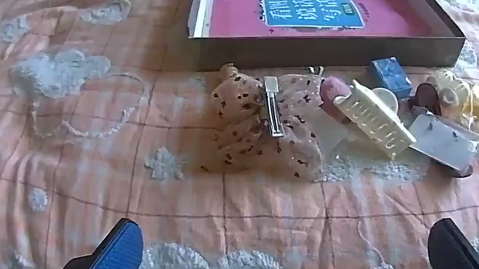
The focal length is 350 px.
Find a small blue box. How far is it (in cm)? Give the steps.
Pixel: (385, 72)
Edges: (378, 59), (401, 99)
Span in the image = √((401 − 378)² + (99 − 59)²) = 46 px
Physical span ≈ 4.5 cm
Distance = focal length × physical span / span in the image = 350 × 4.5 / 46 = 34.2 cm
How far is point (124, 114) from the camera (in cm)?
29.6
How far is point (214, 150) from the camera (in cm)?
28.1
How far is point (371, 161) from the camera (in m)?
0.286
